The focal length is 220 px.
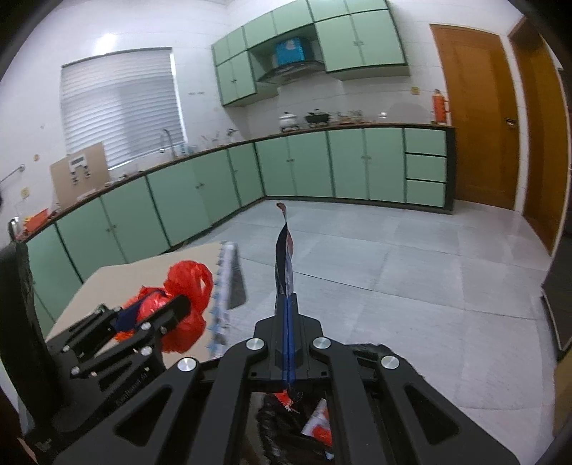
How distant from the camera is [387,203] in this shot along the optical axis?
1.875 meters

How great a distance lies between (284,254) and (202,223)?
2.065 metres

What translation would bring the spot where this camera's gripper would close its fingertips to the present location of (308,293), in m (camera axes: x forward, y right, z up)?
(0.954, 0.112, -0.214)

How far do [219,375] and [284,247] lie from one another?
0.267 feet

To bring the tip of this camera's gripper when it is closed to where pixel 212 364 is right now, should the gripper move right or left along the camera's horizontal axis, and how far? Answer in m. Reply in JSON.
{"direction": "left", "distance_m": 0.029}

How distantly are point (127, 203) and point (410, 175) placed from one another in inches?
92.64

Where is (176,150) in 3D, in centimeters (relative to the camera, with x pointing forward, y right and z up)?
(212.6, -125.3, 107.5)

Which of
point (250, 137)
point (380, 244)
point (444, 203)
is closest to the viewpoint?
point (380, 244)

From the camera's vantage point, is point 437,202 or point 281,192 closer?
point 437,202

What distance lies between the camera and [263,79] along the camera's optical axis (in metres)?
1.984

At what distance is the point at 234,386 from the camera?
5.6 cm

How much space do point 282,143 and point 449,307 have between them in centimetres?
213.2

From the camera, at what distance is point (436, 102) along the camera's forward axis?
126.5 centimetres

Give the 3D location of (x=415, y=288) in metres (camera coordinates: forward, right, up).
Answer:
(0.946, 0.648, -0.224)

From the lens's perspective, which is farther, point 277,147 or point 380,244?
point 277,147

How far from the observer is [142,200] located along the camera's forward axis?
1485 millimetres

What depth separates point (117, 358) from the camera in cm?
8.3

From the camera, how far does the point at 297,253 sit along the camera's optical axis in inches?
56.94

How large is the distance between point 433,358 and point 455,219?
138.5 centimetres

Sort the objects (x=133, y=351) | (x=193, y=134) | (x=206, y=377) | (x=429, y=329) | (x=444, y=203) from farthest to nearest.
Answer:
(x=193, y=134)
(x=444, y=203)
(x=429, y=329)
(x=133, y=351)
(x=206, y=377)

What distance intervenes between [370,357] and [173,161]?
2024 mm

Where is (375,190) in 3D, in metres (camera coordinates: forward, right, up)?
(1.883, 0.829, 0.497)

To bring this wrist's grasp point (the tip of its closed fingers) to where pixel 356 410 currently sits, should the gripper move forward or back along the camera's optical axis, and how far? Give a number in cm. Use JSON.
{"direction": "back", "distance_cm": 8.3}

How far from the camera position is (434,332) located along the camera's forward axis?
69.9cm

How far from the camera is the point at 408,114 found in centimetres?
174.4

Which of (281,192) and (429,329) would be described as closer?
(429,329)

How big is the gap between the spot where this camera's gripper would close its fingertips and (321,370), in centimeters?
6.2
